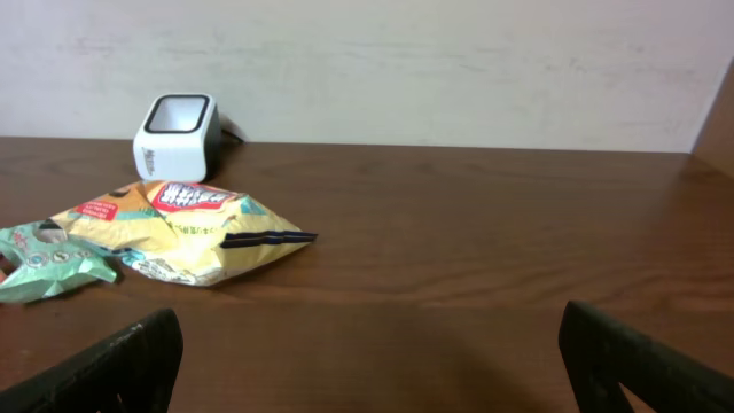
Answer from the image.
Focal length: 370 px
need width of the white-and-yellow plastic snack bag at (192, 233) -> Roughly 3.7 in.
Next: overall length of the white-and-yellow plastic snack bag at (192, 233). -> Roughly 8.9 in.
